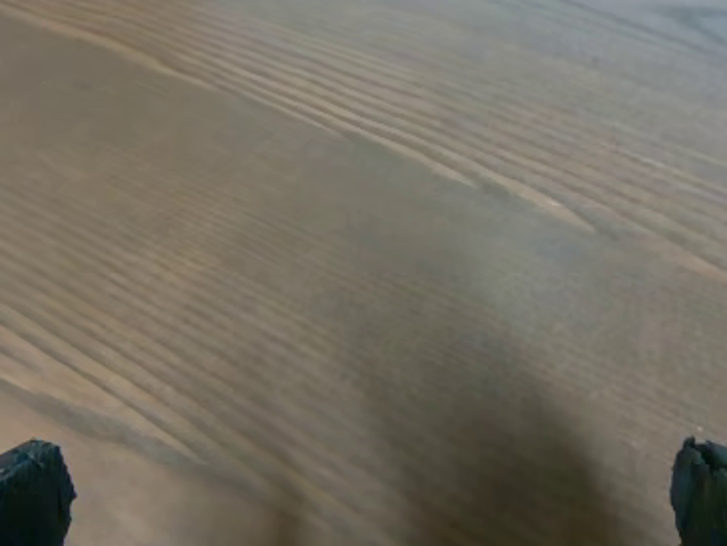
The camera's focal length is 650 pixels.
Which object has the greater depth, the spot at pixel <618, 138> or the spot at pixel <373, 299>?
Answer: the spot at pixel <618, 138>
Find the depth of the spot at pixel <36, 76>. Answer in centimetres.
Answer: 36.1 cm
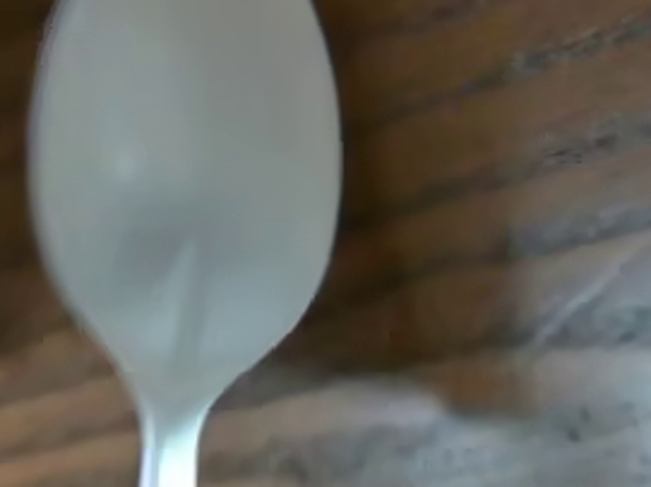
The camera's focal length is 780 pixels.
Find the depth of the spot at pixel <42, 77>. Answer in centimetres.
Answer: 9.1 cm
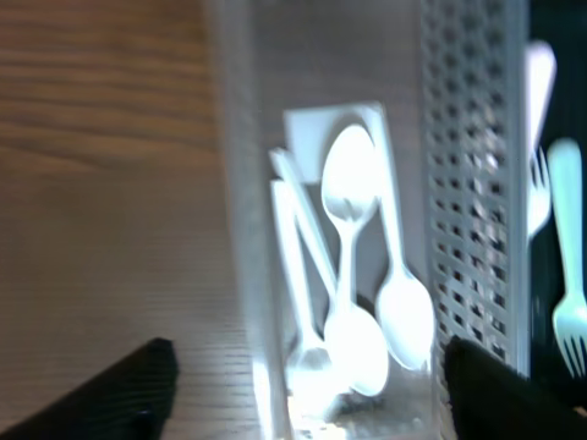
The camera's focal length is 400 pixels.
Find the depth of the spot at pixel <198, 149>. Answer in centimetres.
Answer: 24.6 cm
